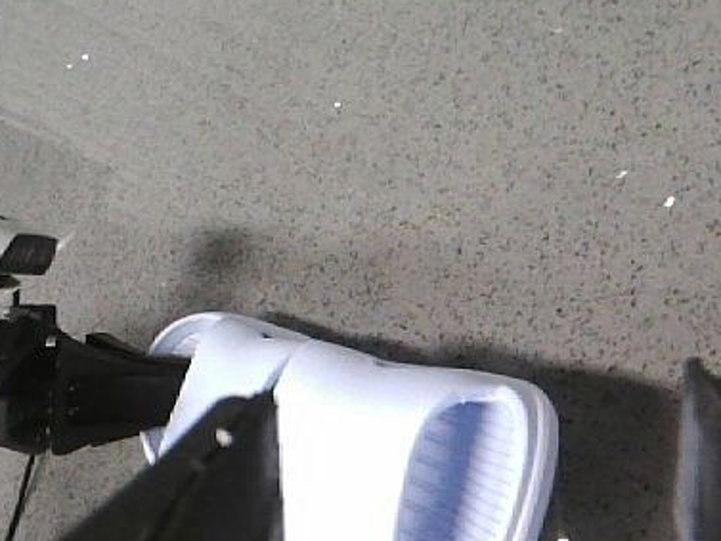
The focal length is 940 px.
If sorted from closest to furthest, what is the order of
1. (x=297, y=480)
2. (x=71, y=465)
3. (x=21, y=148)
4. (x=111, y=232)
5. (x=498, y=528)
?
1. (x=498, y=528)
2. (x=297, y=480)
3. (x=71, y=465)
4. (x=111, y=232)
5. (x=21, y=148)

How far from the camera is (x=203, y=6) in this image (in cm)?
73.4

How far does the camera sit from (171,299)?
63.3 centimetres

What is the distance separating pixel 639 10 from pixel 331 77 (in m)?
0.219

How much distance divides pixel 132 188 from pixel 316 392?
0.403 meters

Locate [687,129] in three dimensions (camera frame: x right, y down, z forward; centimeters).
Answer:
(13.7, -5.9, 38.2)

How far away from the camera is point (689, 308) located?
357 mm

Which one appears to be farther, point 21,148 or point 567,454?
point 21,148

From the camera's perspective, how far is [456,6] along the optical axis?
517 mm

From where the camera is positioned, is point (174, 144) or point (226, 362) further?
point (174, 144)

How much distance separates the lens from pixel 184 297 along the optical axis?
0.623 meters

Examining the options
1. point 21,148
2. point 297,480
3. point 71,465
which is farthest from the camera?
point 21,148

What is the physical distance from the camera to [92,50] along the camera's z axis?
0.854 meters

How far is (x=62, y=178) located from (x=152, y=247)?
0.603 feet

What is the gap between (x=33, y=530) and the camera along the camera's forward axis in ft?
2.177

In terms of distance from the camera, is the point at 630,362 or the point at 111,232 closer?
the point at 630,362

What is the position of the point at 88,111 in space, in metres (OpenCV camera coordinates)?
(-0.228, -0.135, 0.820)

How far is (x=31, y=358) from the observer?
47.7cm

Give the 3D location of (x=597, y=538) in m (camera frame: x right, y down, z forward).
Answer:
(0.090, 0.101, 0.358)

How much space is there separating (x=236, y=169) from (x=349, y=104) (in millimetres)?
105

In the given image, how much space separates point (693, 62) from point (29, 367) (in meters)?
0.339

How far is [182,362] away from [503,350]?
0.594ft

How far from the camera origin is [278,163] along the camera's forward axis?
23.37 inches
